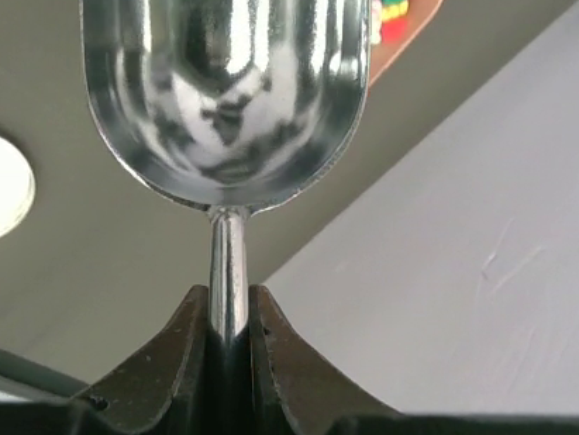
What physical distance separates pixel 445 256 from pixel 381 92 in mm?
173

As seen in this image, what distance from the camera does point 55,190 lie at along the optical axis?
1.247 feet

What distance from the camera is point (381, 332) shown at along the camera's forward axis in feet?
1.759

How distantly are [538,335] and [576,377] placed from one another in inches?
1.67

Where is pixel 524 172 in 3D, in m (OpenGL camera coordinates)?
(0.227, 0.044, -0.552)

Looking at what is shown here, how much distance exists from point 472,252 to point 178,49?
0.469 meters

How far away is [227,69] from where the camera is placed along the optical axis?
4.54 inches

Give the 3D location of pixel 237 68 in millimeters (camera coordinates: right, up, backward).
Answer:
(-11, 31, -116)

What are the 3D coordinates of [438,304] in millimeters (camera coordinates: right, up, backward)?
(138, -81, -525)

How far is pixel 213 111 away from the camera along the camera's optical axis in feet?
0.384

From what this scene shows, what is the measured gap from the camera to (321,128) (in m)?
0.123

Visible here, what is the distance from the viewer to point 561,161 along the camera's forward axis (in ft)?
1.776

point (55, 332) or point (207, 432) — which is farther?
point (55, 332)

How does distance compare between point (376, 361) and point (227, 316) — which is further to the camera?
point (376, 361)

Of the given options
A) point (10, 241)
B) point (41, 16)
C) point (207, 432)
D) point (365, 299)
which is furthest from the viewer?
point (365, 299)

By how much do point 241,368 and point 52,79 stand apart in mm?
296

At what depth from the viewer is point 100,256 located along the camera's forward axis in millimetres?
435

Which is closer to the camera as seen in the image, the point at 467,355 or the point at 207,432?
the point at 207,432

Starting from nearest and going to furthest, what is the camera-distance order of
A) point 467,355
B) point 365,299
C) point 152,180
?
point 152,180
point 467,355
point 365,299

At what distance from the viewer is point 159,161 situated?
0.118 metres

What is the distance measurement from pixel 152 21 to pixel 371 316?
470mm

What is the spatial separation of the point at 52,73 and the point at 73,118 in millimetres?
34

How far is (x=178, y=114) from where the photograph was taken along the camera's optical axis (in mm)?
117
